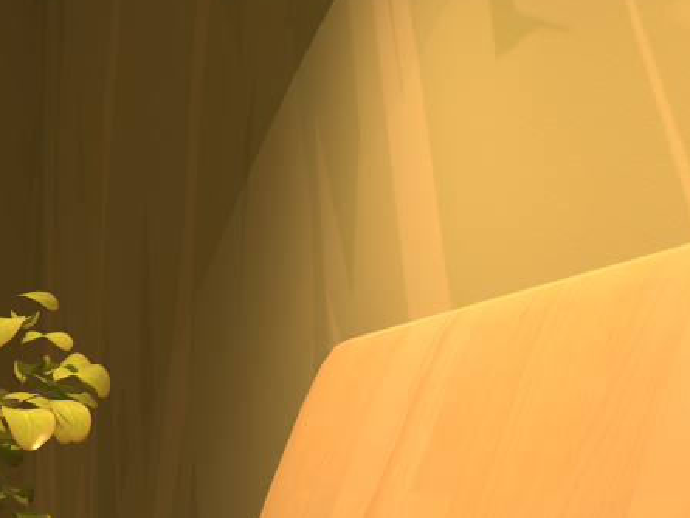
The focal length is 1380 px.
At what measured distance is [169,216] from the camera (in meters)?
2.40

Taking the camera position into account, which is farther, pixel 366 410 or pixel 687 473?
pixel 366 410

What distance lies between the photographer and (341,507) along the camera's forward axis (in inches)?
46.4

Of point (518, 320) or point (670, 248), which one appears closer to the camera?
point (670, 248)

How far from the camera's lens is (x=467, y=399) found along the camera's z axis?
1041mm

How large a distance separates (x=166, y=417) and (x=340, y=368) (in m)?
1.05

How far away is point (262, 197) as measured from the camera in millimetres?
1885

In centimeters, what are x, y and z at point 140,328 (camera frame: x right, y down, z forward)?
(-39, 13, 259)

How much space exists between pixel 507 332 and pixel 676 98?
0.21 meters

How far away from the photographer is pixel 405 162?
143 cm

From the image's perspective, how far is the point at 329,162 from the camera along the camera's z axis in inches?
64.5

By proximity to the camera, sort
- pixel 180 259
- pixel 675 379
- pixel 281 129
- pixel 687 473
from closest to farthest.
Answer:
pixel 687 473
pixel 675 379
pixel 281 129
pixel 180 259

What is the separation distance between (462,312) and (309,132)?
0.61 metres

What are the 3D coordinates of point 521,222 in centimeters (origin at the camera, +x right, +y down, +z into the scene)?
(15, -3, 119)

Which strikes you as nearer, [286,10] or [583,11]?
[583,11]

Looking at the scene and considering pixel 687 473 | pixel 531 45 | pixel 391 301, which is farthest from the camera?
pixel 391 301

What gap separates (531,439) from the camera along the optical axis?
3.01 feet

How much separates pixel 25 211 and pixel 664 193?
340cm

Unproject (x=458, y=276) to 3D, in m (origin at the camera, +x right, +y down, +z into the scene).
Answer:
(0.10, 0.02, 1.30)

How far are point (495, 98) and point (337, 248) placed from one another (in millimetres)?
411

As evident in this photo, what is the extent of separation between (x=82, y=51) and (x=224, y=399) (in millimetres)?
1586

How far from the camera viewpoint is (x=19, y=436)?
1.23 m

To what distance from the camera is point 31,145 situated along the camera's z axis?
419cm
